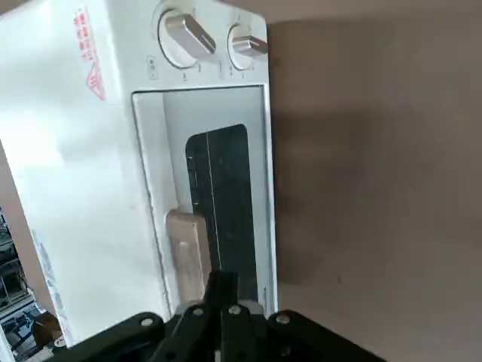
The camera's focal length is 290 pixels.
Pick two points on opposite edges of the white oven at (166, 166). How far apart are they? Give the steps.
Physical span ≈ 25.7 cm
Endpoints: (12, 174), (272, 162)
Apparent span = √((272 - 12)² + (174 - 162)²) = 260 px
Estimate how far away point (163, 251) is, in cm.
20.0
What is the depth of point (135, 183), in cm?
18.3
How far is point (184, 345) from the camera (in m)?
0.082
